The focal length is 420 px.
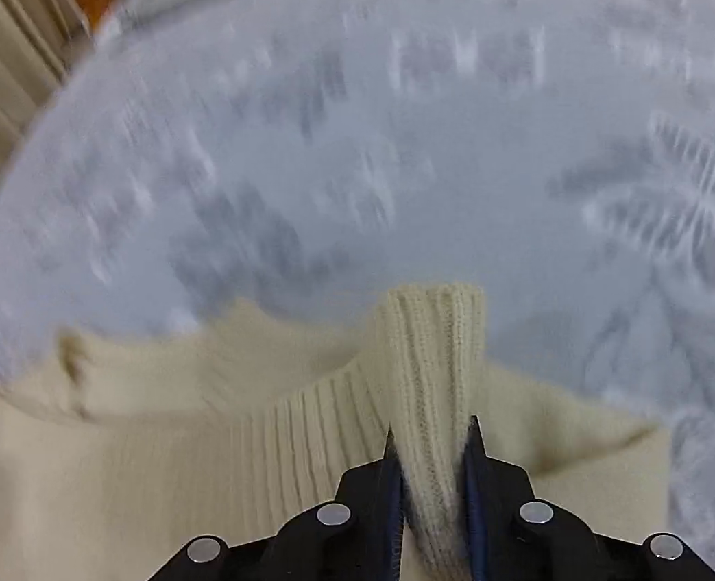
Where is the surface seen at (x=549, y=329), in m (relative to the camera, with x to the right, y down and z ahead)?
(0.083, 0.017, 0.172)

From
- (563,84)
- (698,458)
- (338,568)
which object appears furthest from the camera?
(563,84)

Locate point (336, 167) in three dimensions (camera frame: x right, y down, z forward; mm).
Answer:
(-15, -77, 262)

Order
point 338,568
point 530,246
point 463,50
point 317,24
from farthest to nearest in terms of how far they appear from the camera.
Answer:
point 317,24, point 463,50, point 530,246, point 338,568

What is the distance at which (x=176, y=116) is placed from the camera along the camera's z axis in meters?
0.380

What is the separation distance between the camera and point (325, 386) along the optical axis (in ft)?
0.579

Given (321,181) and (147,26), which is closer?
(321,181)

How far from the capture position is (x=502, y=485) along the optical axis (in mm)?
81

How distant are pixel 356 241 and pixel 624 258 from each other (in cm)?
13.8

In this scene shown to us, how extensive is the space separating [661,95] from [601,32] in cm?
10.4

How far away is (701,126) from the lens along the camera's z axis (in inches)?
7.99

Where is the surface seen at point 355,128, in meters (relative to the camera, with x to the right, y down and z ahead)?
(-0.005, -0.111, 0.277)

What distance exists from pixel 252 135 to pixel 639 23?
36.6cm

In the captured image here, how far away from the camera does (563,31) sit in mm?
289

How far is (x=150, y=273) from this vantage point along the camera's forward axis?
0.883 ft

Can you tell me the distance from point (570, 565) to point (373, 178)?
8.88 inches

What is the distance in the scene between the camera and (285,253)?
239 mm

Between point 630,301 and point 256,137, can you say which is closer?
point 630,301

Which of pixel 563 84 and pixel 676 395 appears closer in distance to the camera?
pixel 676 395

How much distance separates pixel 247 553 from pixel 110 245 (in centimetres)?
31.1

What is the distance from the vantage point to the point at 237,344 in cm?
21.2

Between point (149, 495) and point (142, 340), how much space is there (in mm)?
102

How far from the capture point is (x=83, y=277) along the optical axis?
0.300 metres
